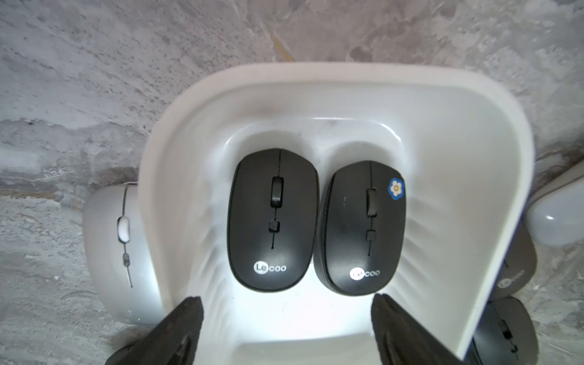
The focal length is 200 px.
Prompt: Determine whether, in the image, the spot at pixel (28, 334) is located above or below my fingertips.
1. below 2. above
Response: 1

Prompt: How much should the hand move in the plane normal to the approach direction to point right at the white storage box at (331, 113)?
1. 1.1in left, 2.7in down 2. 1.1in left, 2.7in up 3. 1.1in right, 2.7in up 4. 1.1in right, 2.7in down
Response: 3

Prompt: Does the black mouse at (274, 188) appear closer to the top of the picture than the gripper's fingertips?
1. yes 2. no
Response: 1

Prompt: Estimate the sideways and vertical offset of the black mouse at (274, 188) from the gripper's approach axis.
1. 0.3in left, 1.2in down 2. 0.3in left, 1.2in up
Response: 2

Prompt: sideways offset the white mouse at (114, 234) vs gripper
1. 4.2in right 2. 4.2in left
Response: 2

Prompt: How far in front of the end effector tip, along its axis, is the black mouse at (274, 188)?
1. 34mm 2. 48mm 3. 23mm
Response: 2

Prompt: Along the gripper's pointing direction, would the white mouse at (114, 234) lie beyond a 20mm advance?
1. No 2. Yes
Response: 2

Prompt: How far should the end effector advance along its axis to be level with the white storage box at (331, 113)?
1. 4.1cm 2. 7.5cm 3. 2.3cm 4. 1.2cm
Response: 2

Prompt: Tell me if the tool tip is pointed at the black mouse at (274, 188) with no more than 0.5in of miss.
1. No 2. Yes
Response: 1

